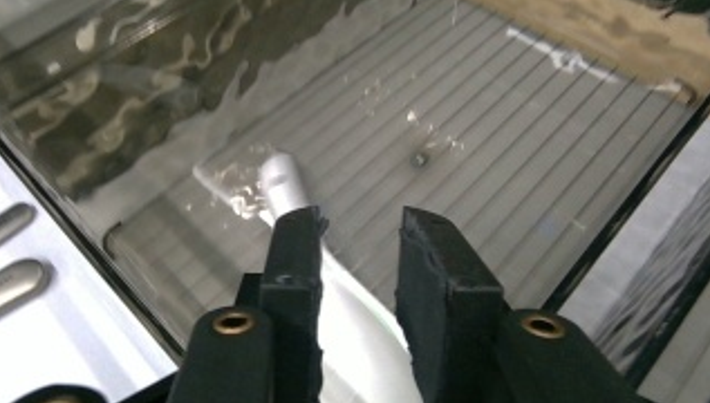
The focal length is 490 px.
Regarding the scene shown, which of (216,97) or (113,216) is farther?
(216,97)

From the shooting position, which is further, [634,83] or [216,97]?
[634,83]

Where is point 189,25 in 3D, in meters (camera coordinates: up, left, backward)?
(0.073, 0.069, -0.198)

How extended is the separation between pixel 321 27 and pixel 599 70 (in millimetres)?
145

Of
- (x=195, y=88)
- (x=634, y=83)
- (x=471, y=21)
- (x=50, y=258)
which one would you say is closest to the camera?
(x=50, y=258)

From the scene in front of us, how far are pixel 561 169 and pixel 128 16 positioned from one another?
0.628ft

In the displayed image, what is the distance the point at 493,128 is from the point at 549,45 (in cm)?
7.0

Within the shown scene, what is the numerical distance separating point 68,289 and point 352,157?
135 millimetres

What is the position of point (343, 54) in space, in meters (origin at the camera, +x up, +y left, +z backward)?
(0.080, 0.007, -0.268)

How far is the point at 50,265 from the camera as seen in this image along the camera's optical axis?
194 millimetres

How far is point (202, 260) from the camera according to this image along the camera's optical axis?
0.197 m

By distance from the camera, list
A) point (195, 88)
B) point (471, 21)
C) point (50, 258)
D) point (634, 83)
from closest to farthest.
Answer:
point (50, 258), point (195, 88), point (634, 83), point (471, 21)

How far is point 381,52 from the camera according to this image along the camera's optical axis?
0.268m

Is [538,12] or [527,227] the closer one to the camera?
[527,227]

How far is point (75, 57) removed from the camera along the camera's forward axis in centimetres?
16.8

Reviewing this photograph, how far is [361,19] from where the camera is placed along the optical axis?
10.75 inches

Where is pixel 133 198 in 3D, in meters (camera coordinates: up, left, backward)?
(0.002, 0.101, -0.213)

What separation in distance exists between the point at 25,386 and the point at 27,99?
10.5 centimetres

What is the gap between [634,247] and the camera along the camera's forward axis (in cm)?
20.3

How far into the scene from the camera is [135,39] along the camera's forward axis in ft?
0.599

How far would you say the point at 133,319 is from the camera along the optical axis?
0.600ft

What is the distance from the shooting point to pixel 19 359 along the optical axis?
6.80 inches

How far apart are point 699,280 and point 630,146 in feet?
0.443
